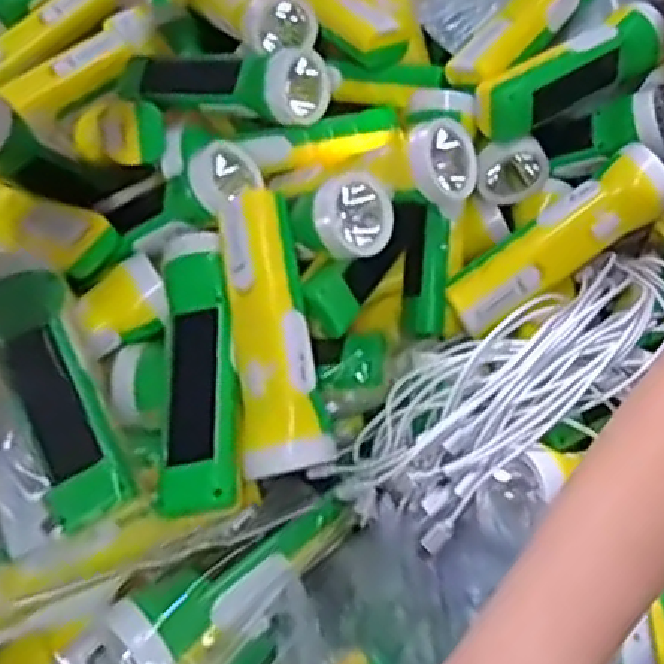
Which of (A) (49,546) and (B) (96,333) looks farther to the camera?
(B) (96,333)

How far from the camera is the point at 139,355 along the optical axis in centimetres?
58.4

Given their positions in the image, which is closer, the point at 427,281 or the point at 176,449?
the point at 176,449

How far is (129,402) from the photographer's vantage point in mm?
566

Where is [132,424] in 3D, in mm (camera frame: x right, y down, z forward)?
(-114, 51, 558)

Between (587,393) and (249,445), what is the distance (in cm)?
19.4

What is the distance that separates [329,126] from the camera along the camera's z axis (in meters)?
0.59

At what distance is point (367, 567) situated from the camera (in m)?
0.52

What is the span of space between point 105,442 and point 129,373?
72mm

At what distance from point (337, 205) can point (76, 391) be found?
180 mm

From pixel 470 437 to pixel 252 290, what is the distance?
0.509 ft

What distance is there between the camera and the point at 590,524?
0.34 m

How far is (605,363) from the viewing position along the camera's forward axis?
0.47 metres

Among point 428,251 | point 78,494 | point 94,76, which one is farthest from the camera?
point 94,76

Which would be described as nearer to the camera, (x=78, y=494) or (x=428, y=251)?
(x=78, y=494)

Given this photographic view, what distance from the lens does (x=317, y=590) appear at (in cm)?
52.4

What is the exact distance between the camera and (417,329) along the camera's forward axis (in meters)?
0.57

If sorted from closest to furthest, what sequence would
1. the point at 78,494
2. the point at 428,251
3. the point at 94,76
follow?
the point at 78,494 < the point at 428,251 < the point at 94,76

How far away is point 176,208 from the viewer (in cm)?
56.6

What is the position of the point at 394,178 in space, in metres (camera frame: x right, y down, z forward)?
(0.040, -0.099, 0.532)

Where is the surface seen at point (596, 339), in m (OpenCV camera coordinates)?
(0.157, 0.005, 0.486)

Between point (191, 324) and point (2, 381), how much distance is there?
108mm

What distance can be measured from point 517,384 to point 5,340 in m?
0.29
